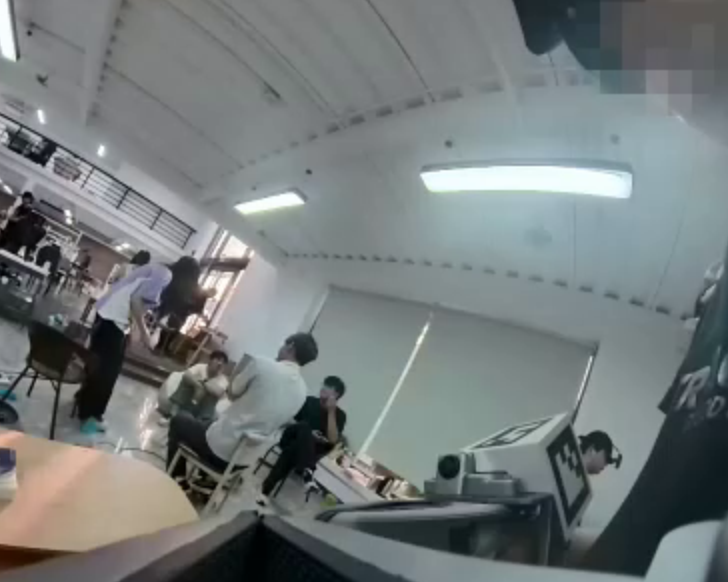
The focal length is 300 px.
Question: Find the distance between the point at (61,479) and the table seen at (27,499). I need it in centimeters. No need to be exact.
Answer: 16 cm.

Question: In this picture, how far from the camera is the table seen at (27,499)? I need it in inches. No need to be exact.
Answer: 12 in.

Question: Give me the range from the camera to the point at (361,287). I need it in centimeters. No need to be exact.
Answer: 436 cm.

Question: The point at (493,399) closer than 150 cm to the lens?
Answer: No.

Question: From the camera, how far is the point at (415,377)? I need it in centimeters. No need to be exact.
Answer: 353 cm.

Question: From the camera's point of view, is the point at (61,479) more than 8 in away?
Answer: Yes.

